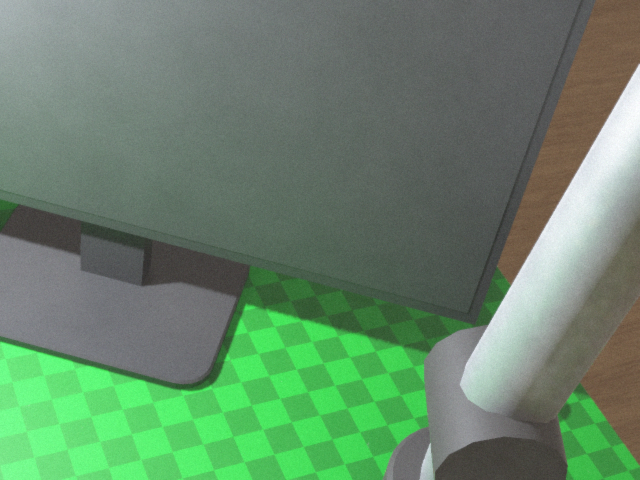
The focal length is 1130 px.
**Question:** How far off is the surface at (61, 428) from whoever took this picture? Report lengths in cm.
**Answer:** 86.1 cm

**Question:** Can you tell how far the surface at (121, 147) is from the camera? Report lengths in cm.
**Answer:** 85.7 cm

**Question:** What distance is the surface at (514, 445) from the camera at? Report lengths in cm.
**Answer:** 72.7 cm

